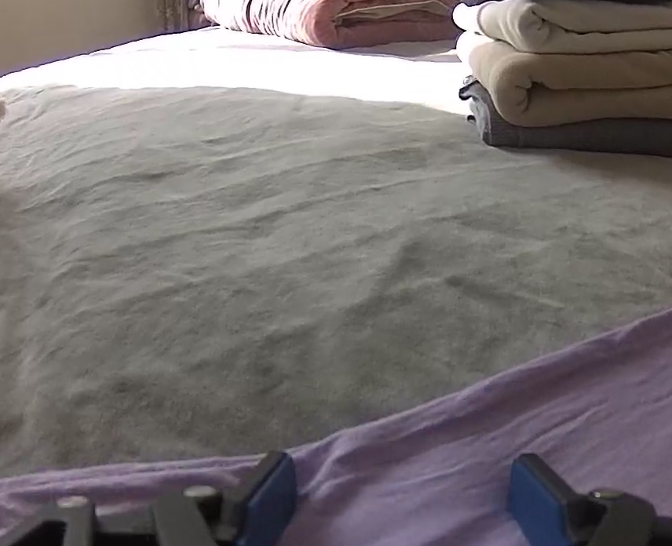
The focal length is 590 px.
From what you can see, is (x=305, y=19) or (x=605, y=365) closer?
(x=605, y=365)

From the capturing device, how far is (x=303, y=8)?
0.93 metres

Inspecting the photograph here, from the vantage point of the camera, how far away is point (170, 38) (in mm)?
1277

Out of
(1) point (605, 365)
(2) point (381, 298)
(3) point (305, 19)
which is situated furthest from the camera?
(3) point (305, 19)

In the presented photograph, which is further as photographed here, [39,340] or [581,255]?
[581,255]

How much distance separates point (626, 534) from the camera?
0.07 metres

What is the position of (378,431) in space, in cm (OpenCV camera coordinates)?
(1.2, 4.7, 17.1)

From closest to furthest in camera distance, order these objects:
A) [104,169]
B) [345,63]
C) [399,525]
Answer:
1. [399,525]
2. [104,169]
3. [345,63]

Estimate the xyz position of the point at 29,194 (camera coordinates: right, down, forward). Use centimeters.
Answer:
(-23.1, -6.2, 39.7)

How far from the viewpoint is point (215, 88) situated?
2.192ft

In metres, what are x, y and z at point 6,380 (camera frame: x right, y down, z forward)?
(-0.131, 0.039, 0.204)

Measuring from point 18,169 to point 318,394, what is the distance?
414mm

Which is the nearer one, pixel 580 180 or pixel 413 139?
pixel 580 180

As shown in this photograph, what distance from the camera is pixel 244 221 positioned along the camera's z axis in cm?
32.2

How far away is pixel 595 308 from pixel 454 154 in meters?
0.21

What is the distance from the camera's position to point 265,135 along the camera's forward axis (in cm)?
47.1

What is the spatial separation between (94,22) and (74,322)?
91.93 inches

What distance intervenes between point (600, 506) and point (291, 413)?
0.371 ft

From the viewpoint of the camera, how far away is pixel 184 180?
390 mm

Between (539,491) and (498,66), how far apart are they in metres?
0.38

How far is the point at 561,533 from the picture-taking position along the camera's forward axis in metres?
0.09

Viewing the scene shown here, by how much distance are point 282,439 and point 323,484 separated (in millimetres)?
26

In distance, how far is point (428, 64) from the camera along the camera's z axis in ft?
2.46
